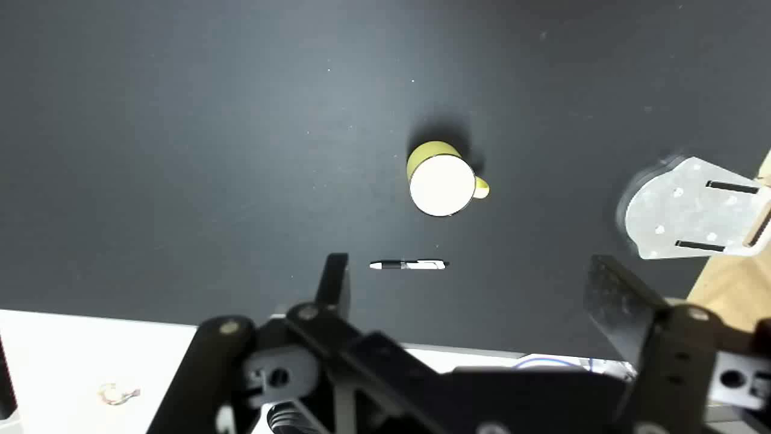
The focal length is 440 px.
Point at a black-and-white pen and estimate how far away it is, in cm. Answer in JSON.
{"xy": [416, 264], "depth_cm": 77.3}
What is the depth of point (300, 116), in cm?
65.1
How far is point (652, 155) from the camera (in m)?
0.721
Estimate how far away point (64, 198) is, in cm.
68.4
